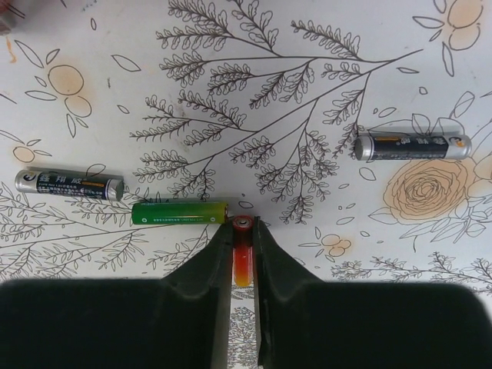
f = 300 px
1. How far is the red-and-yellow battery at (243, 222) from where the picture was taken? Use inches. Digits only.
5.5
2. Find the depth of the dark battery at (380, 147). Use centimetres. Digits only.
11.5
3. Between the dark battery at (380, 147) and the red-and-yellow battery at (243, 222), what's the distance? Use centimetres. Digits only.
6.6
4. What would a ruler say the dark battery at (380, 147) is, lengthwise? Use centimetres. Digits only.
4.4
